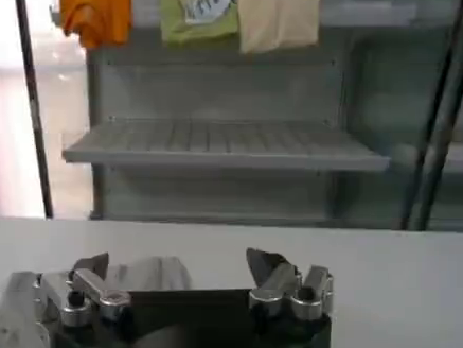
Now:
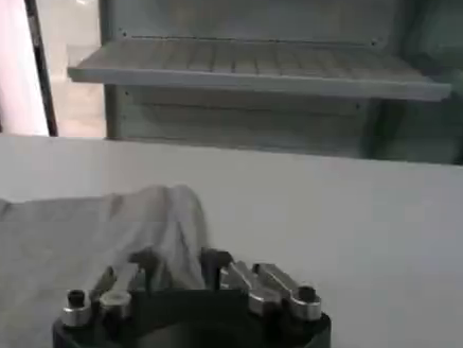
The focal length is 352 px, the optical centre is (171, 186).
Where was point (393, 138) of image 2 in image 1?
[353, 200]
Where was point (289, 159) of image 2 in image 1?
[254, 230]
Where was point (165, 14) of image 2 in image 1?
[146, 101]
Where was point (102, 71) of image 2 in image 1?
[91, 153]
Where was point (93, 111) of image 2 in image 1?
[82, 185]
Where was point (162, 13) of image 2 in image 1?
[144, 100]
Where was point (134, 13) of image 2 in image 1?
[118, 100]
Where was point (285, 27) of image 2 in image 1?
[250, 109]
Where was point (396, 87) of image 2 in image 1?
[345, 160]
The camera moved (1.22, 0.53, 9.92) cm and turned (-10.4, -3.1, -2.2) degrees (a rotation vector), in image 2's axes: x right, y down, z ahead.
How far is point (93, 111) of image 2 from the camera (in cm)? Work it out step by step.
In image 1: (82, 185)
Lens distortion: small
Without the rotation = (82, 185) rotated by (10.4, 3.1, 2.2) degrees = (102, 118)
Disparity in x = 102 - 93 = 9 px, too small to triangulate
Depth: about 154.4 cm
